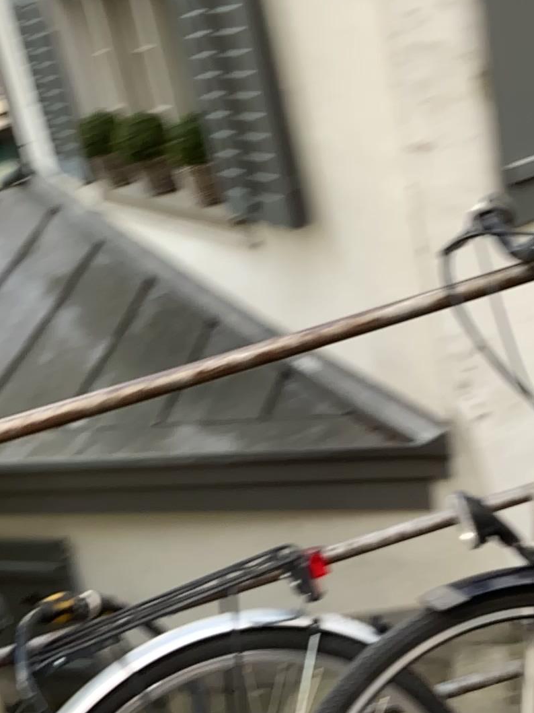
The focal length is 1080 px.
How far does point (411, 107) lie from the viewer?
161 inches

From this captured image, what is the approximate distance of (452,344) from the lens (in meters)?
4.32

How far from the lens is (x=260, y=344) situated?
56.1 inches

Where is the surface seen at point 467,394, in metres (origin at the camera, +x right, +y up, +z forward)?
(0.83, -0.16, 4.43)

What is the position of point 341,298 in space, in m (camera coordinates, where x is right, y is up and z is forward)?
(0.34, 0.26, 4.97)

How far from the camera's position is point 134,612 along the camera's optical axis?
4.66 ft

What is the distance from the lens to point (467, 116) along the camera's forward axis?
4156 mm

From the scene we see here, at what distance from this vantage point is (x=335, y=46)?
4289 millimetres

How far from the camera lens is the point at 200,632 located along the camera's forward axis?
1.43 m

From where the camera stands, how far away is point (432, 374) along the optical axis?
4.52 meters

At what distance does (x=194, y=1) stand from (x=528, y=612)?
4.15 meters

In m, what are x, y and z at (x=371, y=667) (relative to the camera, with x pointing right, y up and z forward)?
(0.14, -0.41, 1.39)

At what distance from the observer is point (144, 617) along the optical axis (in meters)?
1.41
